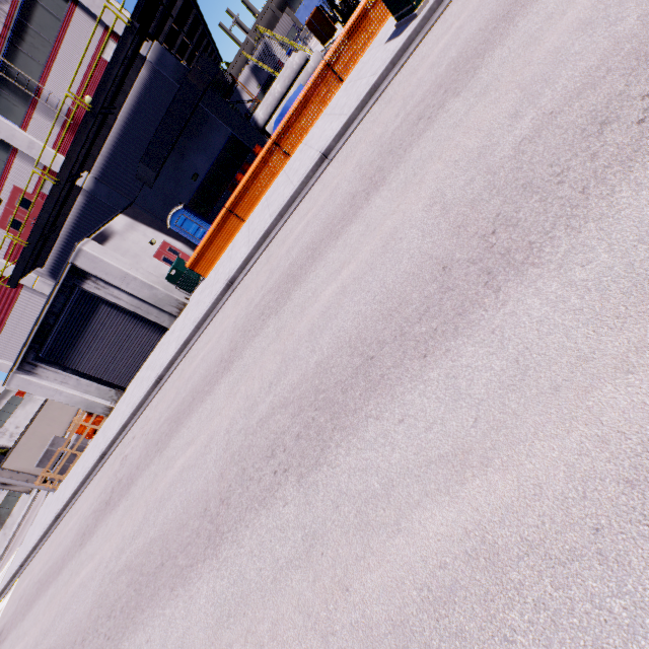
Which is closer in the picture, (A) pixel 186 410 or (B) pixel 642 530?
(B) pixel 642 530

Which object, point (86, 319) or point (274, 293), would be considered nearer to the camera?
point (274, 293)

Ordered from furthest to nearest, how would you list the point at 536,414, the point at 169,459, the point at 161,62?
the point at 161,62 → the point at 169,459 → the point at 536,414

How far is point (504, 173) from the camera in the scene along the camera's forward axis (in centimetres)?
356

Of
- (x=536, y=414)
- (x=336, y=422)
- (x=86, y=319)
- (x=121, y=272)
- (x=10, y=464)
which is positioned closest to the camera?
(x=536, y=414)

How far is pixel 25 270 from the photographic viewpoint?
19625mm

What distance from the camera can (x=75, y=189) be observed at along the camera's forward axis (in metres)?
19.2

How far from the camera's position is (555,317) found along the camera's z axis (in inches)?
94.7

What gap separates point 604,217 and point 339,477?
10.5 feet

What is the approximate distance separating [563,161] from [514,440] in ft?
8.62

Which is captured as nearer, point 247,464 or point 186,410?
point 247,464

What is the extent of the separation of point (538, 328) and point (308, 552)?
2.87 m

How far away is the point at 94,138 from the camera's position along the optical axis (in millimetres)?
17750

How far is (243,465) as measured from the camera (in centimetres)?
483

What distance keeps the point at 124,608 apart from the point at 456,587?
21.1 ft

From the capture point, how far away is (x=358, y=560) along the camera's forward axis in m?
2.68

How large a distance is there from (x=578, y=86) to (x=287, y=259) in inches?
234

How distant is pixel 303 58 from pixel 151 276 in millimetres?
17472

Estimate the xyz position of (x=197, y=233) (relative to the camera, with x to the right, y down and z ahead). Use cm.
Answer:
(-793, -565, 2022)

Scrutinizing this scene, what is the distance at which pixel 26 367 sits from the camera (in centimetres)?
1612

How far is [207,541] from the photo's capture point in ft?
15.1

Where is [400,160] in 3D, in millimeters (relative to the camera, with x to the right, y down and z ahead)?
(1348, -2922, 5789)

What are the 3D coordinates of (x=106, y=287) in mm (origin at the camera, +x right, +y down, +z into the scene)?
(-9934, -1690, 14820)
